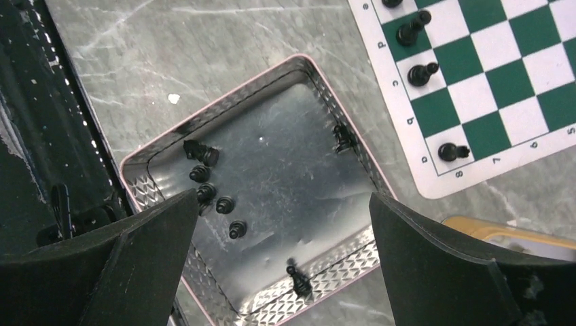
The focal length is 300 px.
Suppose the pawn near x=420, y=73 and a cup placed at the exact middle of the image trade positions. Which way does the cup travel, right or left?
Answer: Right.
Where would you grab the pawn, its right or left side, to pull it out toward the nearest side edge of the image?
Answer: Right.
